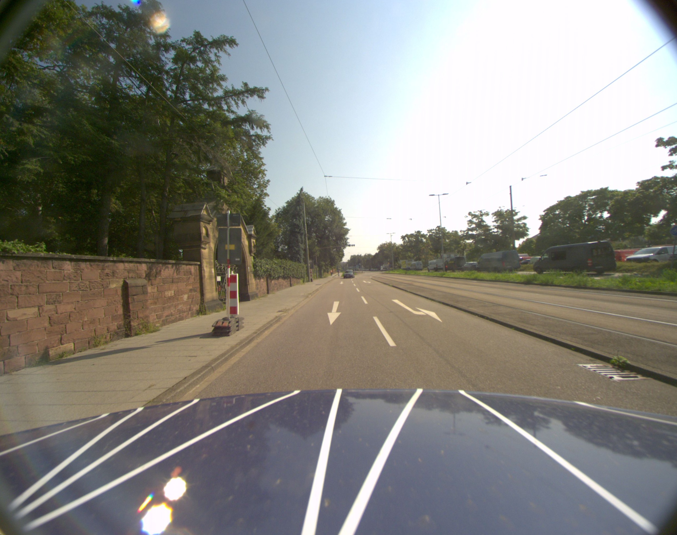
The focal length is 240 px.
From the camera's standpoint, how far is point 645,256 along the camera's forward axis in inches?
890

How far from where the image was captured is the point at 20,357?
3.89 metres

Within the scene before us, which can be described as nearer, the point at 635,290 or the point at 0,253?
the point at 0,253

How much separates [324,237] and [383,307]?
39.0 m

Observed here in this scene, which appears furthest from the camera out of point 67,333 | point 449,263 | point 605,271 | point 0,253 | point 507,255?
point 449,263

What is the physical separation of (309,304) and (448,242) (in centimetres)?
4012

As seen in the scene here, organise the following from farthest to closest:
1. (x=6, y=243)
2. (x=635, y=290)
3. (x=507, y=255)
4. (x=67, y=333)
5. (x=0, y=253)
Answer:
(x=507, y=255)
(x=6, y=243)
(x=635, y=290)
(x=67, y=333)
(x=0, y=253)

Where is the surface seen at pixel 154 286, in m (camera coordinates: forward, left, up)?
(6.72, 5.23, -0.45)

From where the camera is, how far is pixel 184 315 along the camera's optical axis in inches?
310

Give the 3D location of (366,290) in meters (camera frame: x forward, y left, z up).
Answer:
(19.48, -2.19, -1.63)

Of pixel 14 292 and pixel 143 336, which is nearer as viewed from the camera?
pixel 14 292

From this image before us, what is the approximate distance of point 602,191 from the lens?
41.7m

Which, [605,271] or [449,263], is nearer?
[605,271]

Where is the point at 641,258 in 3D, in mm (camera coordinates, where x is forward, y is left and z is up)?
(22576, -28648, 1104)

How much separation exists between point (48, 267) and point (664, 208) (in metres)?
30.5

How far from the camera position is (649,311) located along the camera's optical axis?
6986 mm

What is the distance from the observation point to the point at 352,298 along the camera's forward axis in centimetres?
1434

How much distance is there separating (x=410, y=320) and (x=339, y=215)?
4419 cm

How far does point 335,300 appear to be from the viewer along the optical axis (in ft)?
42.5

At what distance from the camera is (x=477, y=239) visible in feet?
117

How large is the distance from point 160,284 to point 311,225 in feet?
134

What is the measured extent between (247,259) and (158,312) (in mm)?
6429

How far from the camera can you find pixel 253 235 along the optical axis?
13.6m
